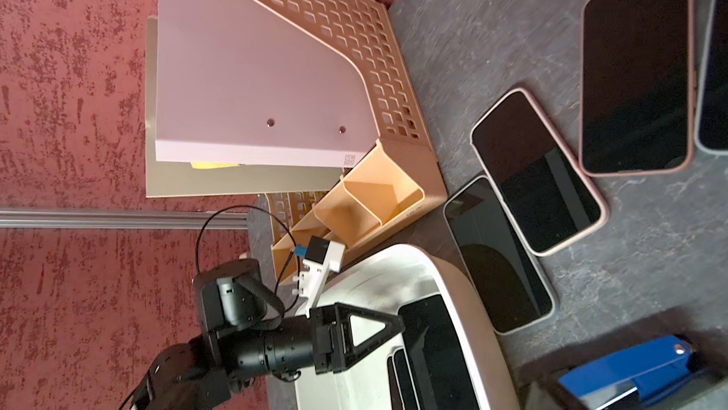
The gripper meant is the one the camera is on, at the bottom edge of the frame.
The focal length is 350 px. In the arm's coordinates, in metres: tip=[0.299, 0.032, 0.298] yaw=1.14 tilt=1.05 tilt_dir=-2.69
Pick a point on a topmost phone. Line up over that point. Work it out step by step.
Topmost phone: at (441, 373)
Going straight down, the gripper lands at: (671, 307)
Gap right in the image ≈ -0.198 m
Gap up in the image ≈ -0.087 m
Image right, in the arm's axes = (cos(yaw), sin(yaw)) = (cos(1.14), sin(1.14)) = (0.418, 0.909)
Image up, in the arm's axes = (-sin(yaw), cos(yaw)) = (-0.909, 0.418)
Move = gap right × image right + gap up × image up = -0.198 × (0.418, 0.909) + (-0.087) × (-0.909, 0.418) = (-0.004, -0.216) m
Target = tip + move = (0.299, 0.032) + (-0.004, -0.216) = (0.295, -0.184) m
Distance to move = √((-0.004)² + (-0.216)²) = 0.216 m
Already lined up (within 0.02 m)? 0.216 ≥ 0.02, so no
